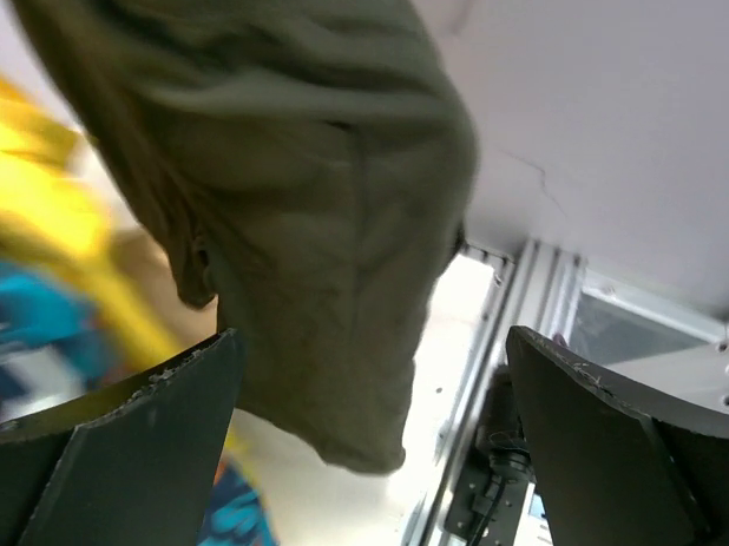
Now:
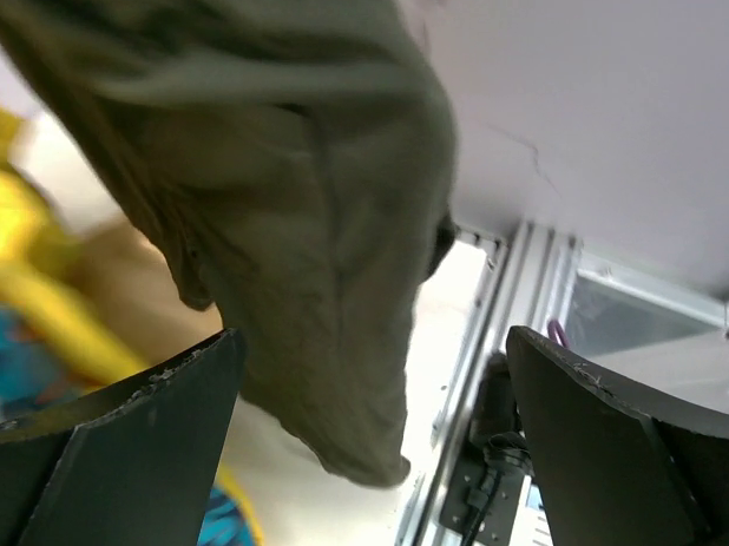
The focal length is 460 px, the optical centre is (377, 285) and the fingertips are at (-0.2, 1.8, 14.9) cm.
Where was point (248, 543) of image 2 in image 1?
[266, 533]
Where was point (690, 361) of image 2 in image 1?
[685, 371]
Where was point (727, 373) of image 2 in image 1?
[719, 382]
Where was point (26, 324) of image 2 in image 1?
[99, 315]
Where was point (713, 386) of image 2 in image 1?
[706, 394]
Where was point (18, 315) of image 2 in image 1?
[93, 306]
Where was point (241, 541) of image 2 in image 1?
[260, 531]
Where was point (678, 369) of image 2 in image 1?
[676, 379]
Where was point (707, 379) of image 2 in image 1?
[700, 388]
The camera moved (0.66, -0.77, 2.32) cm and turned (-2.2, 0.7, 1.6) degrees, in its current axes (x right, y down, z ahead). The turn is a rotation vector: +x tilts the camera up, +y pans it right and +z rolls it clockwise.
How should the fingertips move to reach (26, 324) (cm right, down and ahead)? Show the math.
Match in image 1: (99, 315)
Lens distortion: small
With the camera's turn undone = (99, 315) rotated by (2.2, -0.7, -1.6) degrees = (93, 305)
Disparity in x = 93 - 26 = 67 px
Pixels from centre = 93 - 377 = -284 px
Depth = (focal length · move right - pixels from centre · move ahead) / disparity = (460 · 0.66 - (-284) · 2.32) / 67 = (303.6 - (-658.88)) / 67 = 962.48 / 67 = 14.4 cm
Right of the camera = (x - centre x) · depth / focal length = (26 - 377) · 14.4 / 460 = -11.0 cm
Down from the camera = (y - centre y) · depth / focal length = (324 - 285) · 14.4 / 460 = 1.2 cm
From the fingertips = (right, down, depth) - fingertips = (-11.0, 1.2, 14.4) - (-0.2, 1.8, 14.9) = (-10.8, -0.6, -0.5) cm
Between the fingers? no
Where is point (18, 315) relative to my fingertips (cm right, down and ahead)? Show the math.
Match in image 1: (93, 306)
Lens distortion: small
With the camera's turn undone = (93, 306) rotated by (2.2, -0.7, -1.6) degrees = (86, 296)
Disparity in x = 86 - 18 = 68 px
Pixels from centre = 86 - 377 = -291 px
Depth = (focal length · move right - pixels from centre · move ahead) / disparity = (460 · 0.66 - (-291) · 2.32) / 68 = (303.6 - (-675.12)) / 68 = 978.72 / 68 = 14.4 cm
Right of the camera ≈ -11.4 cm
Down from the camera ≈ 0.9 cm
From the fingertips = (right, down, depth) - fingertips = (-11.4, 0.9, 14.4) - (-0.2, 1.8, 14.9) = (-11.2, -0.9, -0.5) cm
Between the fingers? no
